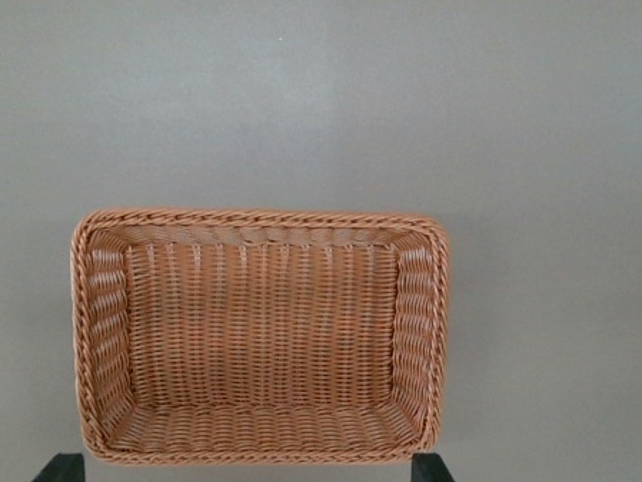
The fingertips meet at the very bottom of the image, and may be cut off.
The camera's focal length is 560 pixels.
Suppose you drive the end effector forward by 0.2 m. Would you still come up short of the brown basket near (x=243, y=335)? Yes.
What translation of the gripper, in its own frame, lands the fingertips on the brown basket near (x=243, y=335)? Left 0.032 m / down 0.054 m / forward 0.400 m.
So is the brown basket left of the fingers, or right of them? Left.
